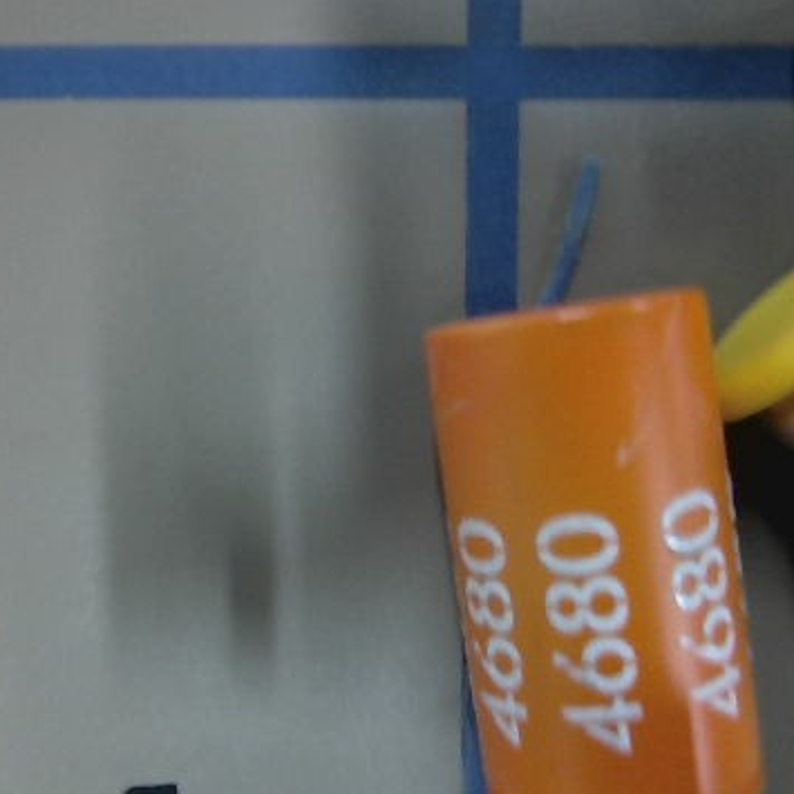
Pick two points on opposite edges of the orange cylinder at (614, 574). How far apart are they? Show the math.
True size ≈ 4.4 cm
Edges: (456, 595), (736, 559)
Size in the image = √((736 − 456)² + (595 − 559)²) = 282 px
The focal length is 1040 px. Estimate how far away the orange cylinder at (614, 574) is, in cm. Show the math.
Depth = focal length × true size / size in the image = 1040 × 4.4 / 282 = 16.2 cm
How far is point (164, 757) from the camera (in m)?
0.204
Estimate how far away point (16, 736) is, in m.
0.204
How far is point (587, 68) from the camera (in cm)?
19.3
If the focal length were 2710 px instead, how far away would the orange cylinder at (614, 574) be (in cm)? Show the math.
Depth = focal length × true size / size in the image = 2710 × 4.4 / 282 = 42.3 cm
